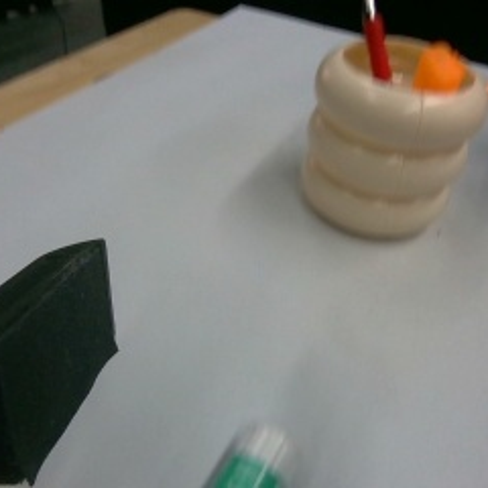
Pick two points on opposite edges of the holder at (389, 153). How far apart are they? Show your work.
Actual size ≈ 13.1 cm
Opposite edges: (341, 226), (425, 43)
Size in the image = √((425 − 341)² + (226 − 43)²) = 201 px
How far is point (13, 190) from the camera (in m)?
0.296
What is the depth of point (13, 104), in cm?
41.1
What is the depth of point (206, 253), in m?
0.271
